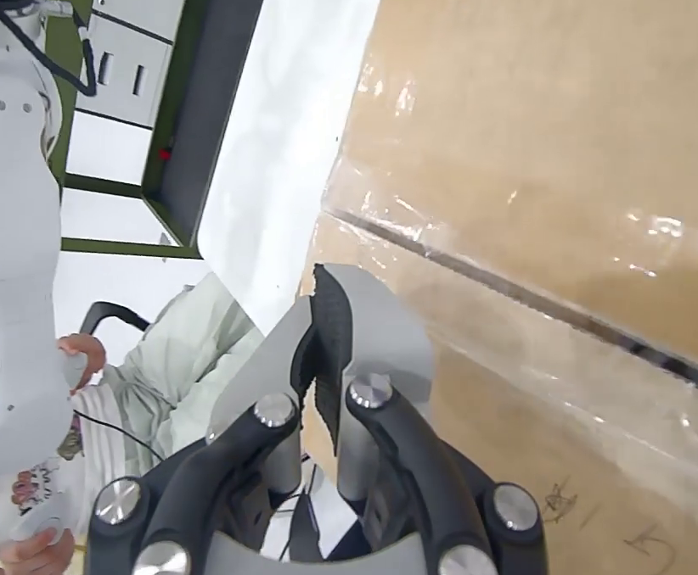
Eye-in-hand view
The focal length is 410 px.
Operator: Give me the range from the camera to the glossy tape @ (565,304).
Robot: Approx. 11.8 cm
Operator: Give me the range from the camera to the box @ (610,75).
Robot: Approx. 10.6 cm
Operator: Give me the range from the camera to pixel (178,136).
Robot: Approx. 94.7 cm
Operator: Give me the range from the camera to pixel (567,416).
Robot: Approx. 11.9 cm
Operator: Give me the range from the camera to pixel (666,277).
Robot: Approx. 10.1 cm
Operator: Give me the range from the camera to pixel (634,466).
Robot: Approx. 10.7 cm
